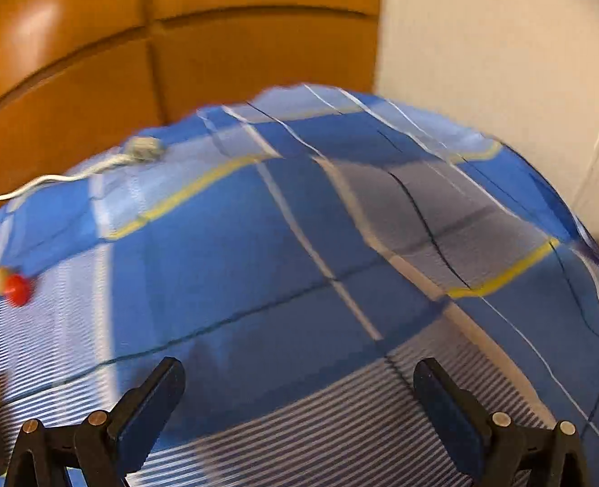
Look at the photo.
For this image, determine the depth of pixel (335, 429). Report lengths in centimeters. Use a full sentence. The distance from the camera to pixel (335, 429) is 9.2 centimeters.
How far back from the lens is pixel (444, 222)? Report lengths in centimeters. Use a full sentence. The distance from the camera to pixel (444, 222) is 16.4 centimeters.
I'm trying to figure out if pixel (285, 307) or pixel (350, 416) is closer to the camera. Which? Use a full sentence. For pixel (285, 307) versus pixel (350, 416), closer to the camera is pixel (350, 416).
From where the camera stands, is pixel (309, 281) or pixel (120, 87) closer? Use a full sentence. Of pixel (120, 87) and pixel (309, 281), the one nearer the lens is pixel (309, 281).
